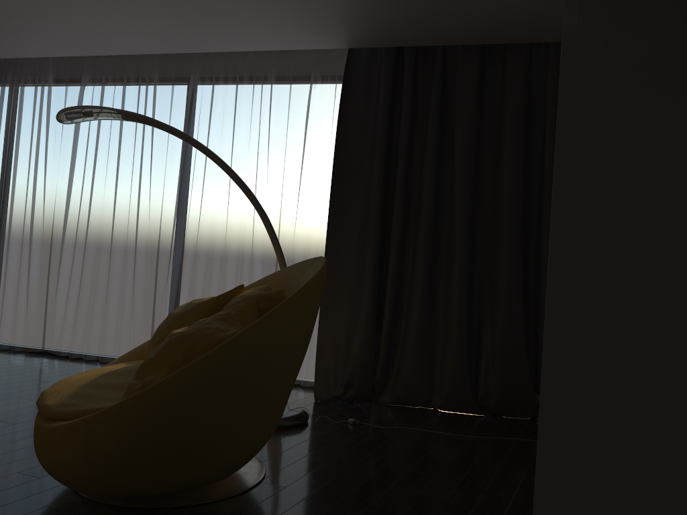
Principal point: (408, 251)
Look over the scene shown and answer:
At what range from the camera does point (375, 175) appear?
415 centimetres

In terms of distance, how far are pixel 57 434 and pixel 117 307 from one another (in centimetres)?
341

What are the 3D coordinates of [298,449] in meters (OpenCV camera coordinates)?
(-0.57, 1.03, 3.06)

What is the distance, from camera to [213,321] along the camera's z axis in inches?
88.5

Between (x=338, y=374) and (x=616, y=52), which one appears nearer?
(x=616, y=52)

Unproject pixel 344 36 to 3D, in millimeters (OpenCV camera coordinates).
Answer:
(-425, -1438, 3944)

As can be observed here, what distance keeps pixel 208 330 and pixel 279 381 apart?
0.33 metres

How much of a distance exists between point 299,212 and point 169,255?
1269mm

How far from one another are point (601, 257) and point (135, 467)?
72.4 inches

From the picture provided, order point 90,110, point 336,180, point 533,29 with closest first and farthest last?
1. point 90,110
2. point 533,29
3. point 336,180

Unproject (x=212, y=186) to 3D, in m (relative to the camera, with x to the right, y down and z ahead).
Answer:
(-1.63, -0.54, 4.92)

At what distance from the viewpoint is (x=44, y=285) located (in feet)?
17.2

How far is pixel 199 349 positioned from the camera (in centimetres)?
208

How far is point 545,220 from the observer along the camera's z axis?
388cm

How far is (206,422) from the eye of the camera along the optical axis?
2.00 metres

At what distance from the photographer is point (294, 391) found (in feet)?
14.6

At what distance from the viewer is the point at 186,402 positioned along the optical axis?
1.93 m

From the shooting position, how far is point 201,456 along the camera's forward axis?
80.7 inches

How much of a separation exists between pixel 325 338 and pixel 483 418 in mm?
1231

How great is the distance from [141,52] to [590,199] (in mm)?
4713

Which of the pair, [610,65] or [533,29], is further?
[533,29]

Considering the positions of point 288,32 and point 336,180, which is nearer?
point 288,32

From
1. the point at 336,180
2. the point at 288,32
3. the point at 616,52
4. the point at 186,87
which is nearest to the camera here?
the point at 616,52
